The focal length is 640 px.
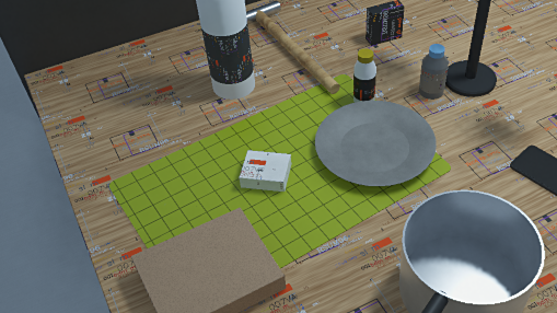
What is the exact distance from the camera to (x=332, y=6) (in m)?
1.534

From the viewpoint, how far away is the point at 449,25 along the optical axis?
4.760 ft

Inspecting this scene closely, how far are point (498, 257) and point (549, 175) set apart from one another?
0.210 meters

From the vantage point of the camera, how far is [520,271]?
97.6 cm

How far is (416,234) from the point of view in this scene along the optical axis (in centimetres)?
100.0

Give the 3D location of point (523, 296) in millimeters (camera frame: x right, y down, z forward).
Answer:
(333, 190, 848)

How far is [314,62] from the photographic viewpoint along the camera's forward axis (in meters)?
1.346

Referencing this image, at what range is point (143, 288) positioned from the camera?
1026 millimetres

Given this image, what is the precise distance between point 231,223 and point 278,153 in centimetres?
18.0

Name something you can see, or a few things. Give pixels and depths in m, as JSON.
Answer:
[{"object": "box", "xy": [208, 275], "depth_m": 0.988}, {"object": "hammer", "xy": [290, 45], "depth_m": 1.395}, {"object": "bottle", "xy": [433, 72], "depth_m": 1.236}]

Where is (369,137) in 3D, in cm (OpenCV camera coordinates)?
(17.3, -3.6, 121.4)

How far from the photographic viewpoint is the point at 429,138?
1183mm

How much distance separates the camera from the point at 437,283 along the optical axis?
3.227ft
